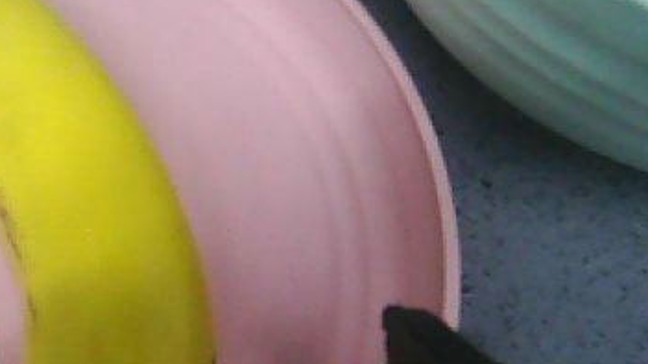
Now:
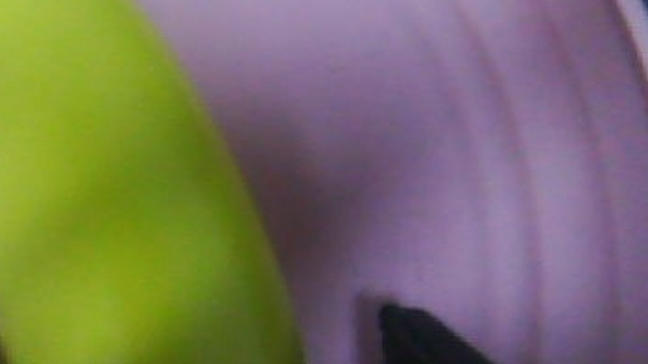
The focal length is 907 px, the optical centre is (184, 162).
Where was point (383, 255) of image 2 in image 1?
[270, 273]
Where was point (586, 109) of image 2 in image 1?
[398, 184]
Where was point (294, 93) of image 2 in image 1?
[218, 166]
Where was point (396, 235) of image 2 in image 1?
[279, 261]
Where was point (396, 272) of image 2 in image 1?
[278, 285]
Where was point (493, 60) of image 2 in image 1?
[346, 152]
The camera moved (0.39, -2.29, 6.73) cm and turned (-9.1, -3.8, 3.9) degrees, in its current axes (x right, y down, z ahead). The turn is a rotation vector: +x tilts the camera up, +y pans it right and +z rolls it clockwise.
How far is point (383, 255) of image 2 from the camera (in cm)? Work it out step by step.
Same point in image 1: (270, 273)
Lens distortion: small
With the camera's turn undone = (270, 273) rotated by (9.1, 3.8, -3.9) degrees = (333, 121)
Parallax in y = 121 − 255 = -134 px
Pixels from centre = 121 − 162 = -41 px
Depth = (focal length × move down − pixels from centre × move ahead) ÷ parallax = (907 × (-2.29) − (-41) × 6.73) ÷ (-134) = (-2077.03 − (-275.93)) ÷ (-134) = -1801.1 ÷ (-134) = 13.4 cm
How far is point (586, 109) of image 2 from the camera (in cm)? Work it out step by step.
Same point in image 1: (398, 184)
Lens distortion: small
With the camera's turn undone = (398, 184) rotated by (9.1, 3.8, -3.9) degrees = (461, 21)
Parallax in x = 461 − 586 = -125 px
Pixels from centre = 461 − 184 = 277 px
Depth = (focal length × move right − pixels from centre × move ahead) ÷ parallax = (907 × 0.39 − 277 × 6.73) ÷ (-125) = (353.73 − 1864.21) ÷ (-125) = -1510.48 ÷ (-125) = 12.1 cm
